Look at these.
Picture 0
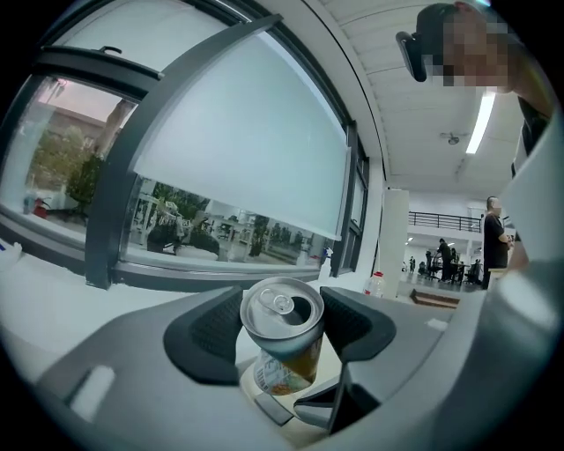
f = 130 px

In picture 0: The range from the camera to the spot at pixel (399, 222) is 1.698 m.
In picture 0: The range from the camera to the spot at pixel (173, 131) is 0.351 m.
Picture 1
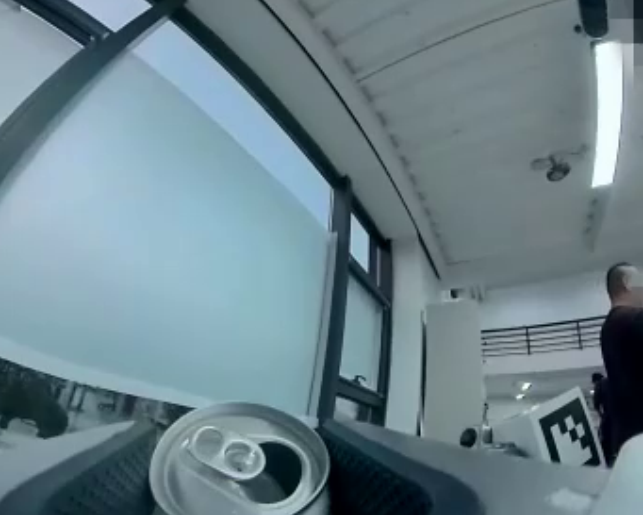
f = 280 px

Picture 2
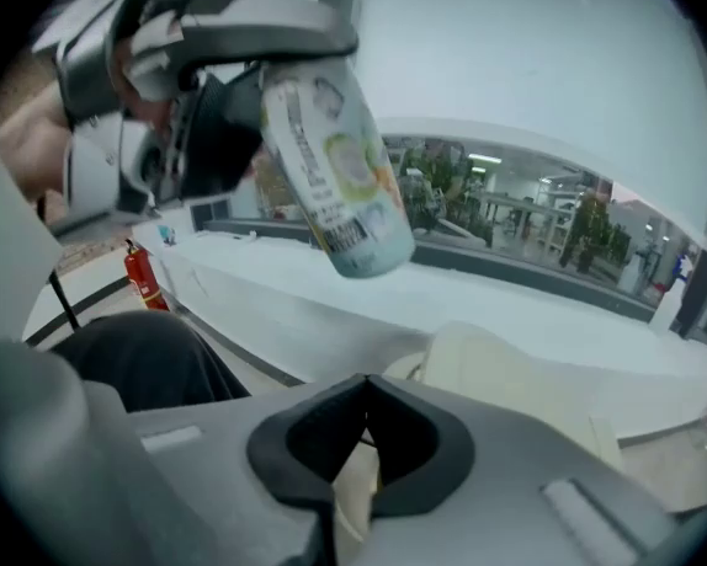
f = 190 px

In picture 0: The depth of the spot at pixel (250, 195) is 0.630 m.
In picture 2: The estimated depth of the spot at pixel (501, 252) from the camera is 0.481 m.
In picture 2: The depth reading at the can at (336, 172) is 0.101 m.
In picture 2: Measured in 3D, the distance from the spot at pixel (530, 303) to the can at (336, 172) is 0.495 m.
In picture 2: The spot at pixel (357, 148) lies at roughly 0.101 m from the camera.
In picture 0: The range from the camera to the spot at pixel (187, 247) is 0.486 m.
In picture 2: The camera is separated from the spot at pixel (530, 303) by 0.328 m.
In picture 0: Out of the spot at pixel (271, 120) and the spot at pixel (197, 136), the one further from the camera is the spot at pixel (271, 120).
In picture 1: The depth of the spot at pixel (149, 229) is 0.847 m.
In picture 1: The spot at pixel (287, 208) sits 1.620 m from the camera.
